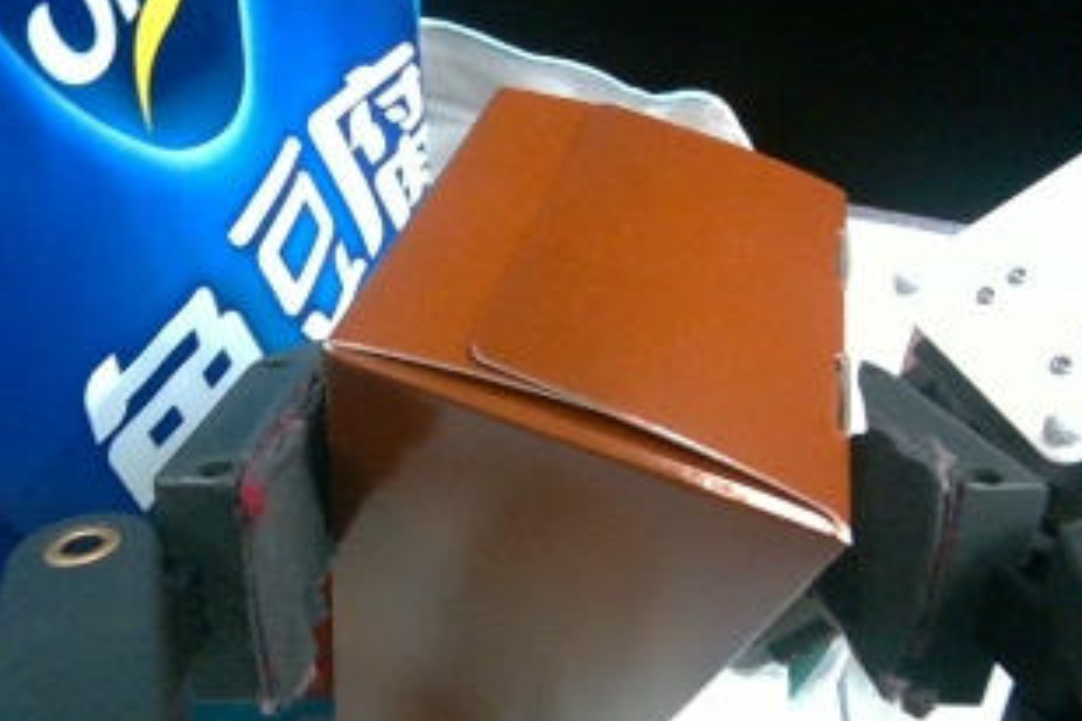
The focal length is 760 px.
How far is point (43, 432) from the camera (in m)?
0.10
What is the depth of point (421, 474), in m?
0.08
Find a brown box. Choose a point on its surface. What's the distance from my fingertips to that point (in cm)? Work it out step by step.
Where the fingertips would meet: at (558, 389), depth ≈ 11.2 cm
Brown box: at (590, 491), depth ≈ 7.7 cm
Forward = object depth − fingertip depth = 7.7 − 11.2 = -3.5 cm
Right of the fingertips ≈ 0.0 cm
Down from the fingertips ≈ 1.0 cm
Total distance = √(forward² + right² + down²) = √((-3.5)² + 0.0² + 1.0²) = 3.6 cm
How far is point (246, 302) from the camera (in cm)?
13.1
